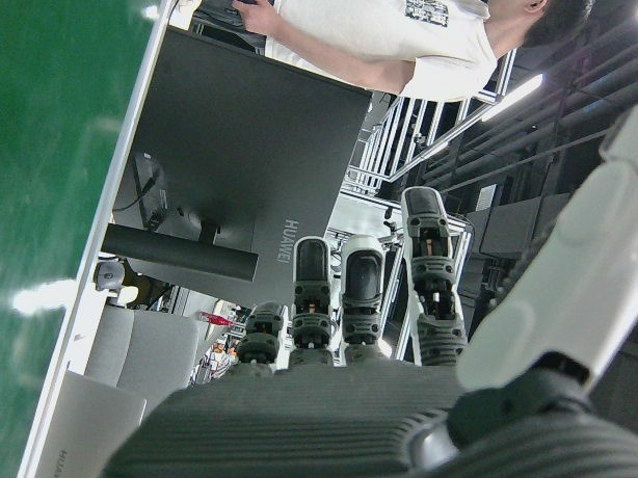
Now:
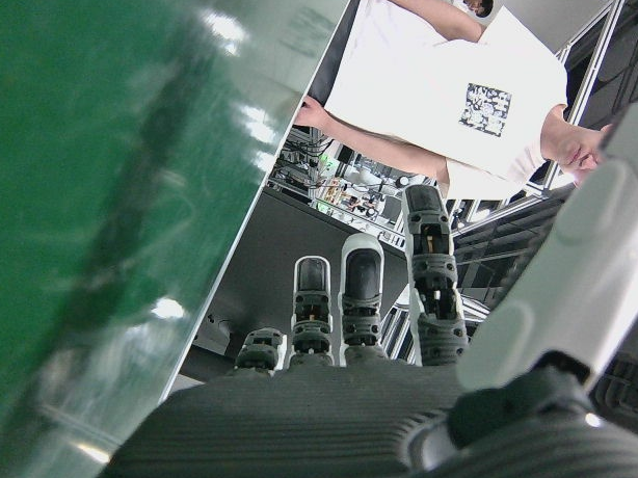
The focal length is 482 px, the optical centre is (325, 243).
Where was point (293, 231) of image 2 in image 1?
[244, 84]
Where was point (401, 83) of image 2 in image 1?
out of view
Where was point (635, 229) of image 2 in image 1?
moved
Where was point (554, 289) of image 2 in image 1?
moved
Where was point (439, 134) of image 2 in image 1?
[385, 34]
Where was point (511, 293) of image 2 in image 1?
on the gripper
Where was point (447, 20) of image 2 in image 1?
out of view
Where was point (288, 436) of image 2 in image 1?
on the gripper
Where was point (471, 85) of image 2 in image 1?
out of view
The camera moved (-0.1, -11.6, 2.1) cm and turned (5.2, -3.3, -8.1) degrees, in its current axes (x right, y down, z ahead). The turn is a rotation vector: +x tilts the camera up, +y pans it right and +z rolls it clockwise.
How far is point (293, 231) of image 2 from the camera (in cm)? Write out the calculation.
Same point in image 1: (244, 84)
Lens distortion: small
With the camera's turn undone = (244, 84) rotated by (-5.2, 3.3, 8.1) degrees = (293, 124)
Shift in y = 124 - 231 = -107 px
Pixels from centre = 124 - 243 = -119 px
Depth = (focal length × move down - pixels from centre × move ahead) / shift = (482 × (-11.6) - (-119) × 2.1) / (-107) = (-5591.2 - (-249.9)) / (-107) = -5341.3 / (-107) = 49.9 cm
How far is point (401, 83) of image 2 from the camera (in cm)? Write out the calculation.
Same point in image 1: out of view, so can't triangulate
Depth by eye ≈ 129.7 cm
